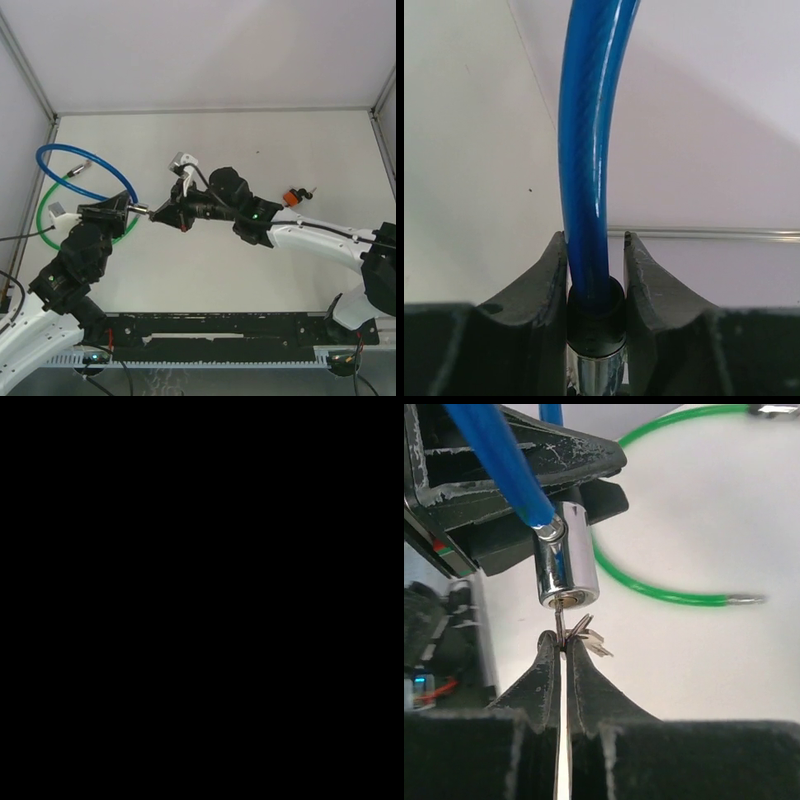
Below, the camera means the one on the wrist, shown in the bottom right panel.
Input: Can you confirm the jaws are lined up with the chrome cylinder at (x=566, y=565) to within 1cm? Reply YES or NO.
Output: NO
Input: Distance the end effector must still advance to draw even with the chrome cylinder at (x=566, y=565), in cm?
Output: 1.6cm
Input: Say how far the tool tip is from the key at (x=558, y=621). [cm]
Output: 1.2cm
